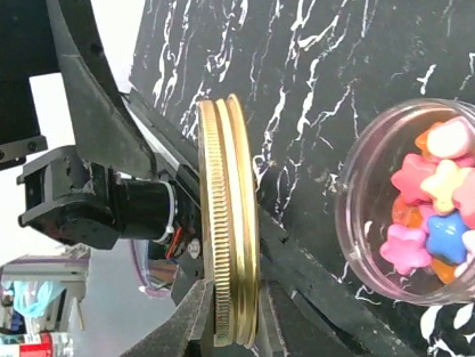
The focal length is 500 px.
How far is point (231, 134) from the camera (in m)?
0.139
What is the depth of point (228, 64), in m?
0.457
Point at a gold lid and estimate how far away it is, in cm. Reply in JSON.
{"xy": [228, 220], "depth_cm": 13.2}
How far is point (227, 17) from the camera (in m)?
0.465
